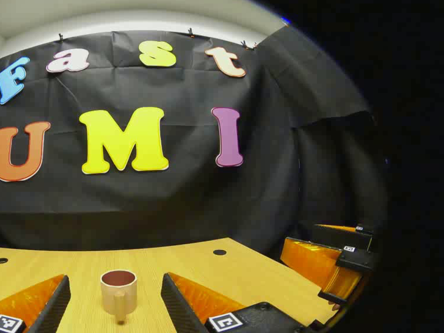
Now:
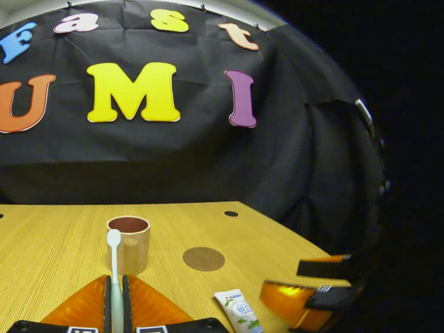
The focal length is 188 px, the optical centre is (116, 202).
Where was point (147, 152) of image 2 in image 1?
[139, 201]
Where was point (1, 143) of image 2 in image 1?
[2, 192]
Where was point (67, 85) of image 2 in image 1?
[62, 134]
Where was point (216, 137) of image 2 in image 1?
[203, 180]
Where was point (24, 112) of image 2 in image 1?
[23, 161]
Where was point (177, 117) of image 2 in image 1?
[165, 166]
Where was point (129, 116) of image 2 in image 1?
[120, 167]
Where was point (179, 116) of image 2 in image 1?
[167, 164]
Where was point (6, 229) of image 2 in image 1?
[11, 273]
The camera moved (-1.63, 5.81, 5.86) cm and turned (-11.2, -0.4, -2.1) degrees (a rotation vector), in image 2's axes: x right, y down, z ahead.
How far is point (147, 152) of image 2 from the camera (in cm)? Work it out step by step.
Same point in image 1: (139, 201)
Lens distortion: too large to triangulate
Depth ~ 62.9 cm
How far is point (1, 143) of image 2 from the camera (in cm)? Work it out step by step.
Same point in image 1: (2, 192)
Lens distortion: too large to triangulate
Depth ~ 61.1 cm
